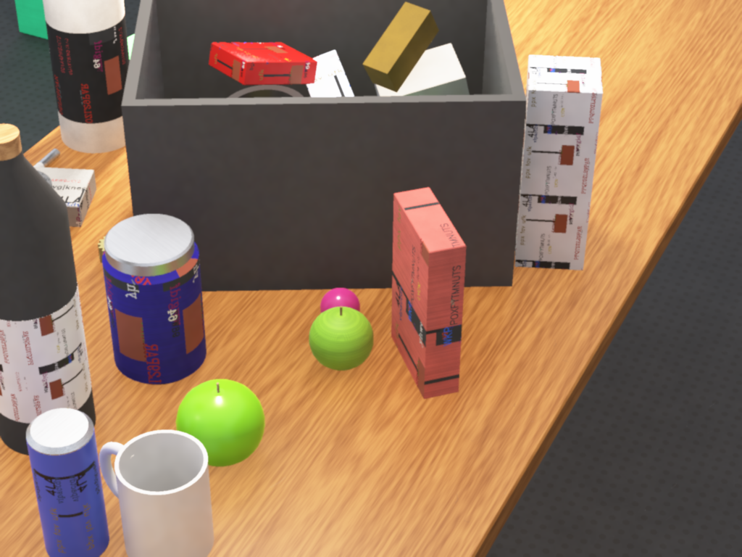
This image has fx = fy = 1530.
The depth at the battery at (x=48, y=159) is 6 feet.
Of the can at (x=68, y=484) and the box at (x=558, y=161), the camera is closer to the can.
Of the mug at (x=167, y=512) and point (x=469, y=223), the more remote from the camera is point (x=469, y=223).
